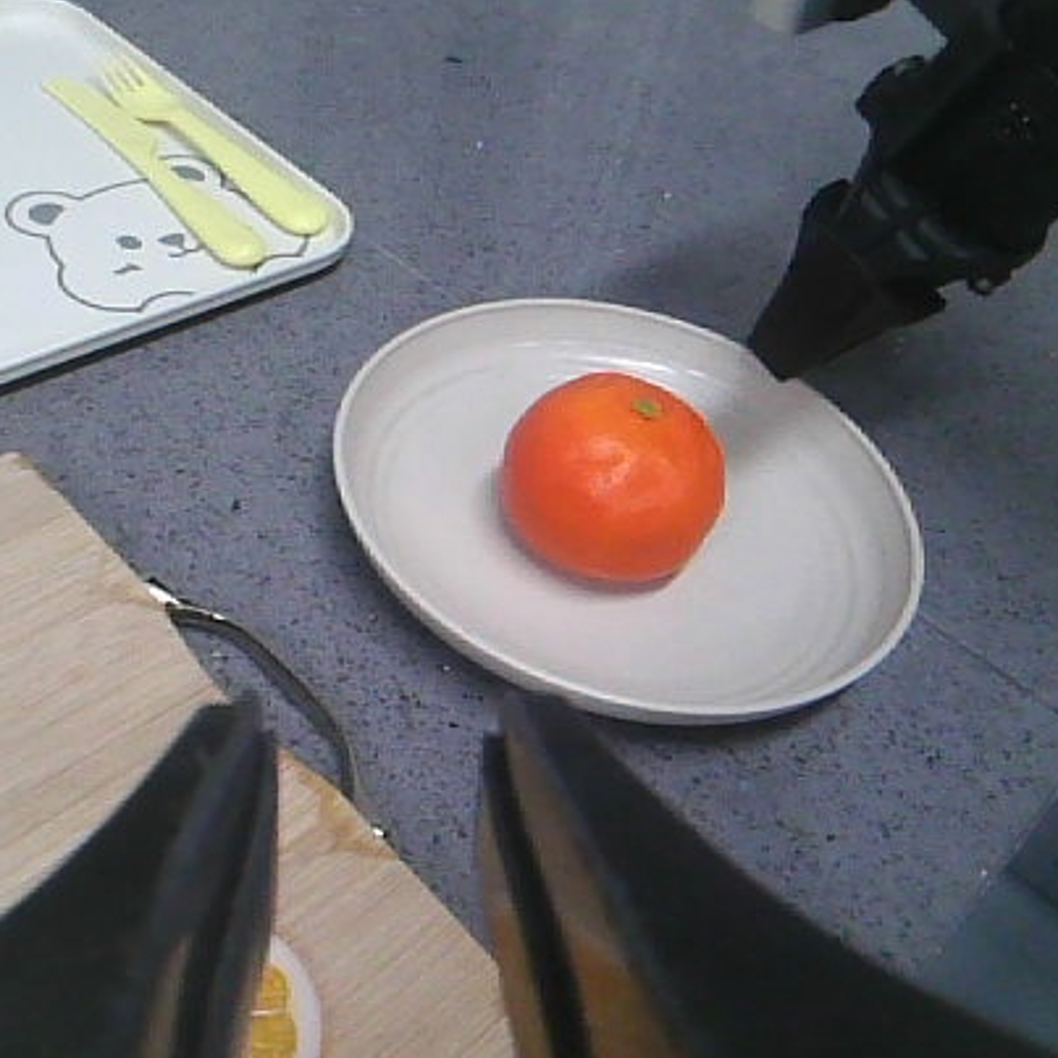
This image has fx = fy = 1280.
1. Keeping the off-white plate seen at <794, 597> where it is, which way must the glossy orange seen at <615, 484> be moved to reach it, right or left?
right
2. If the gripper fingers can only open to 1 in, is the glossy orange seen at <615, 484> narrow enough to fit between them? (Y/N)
N.
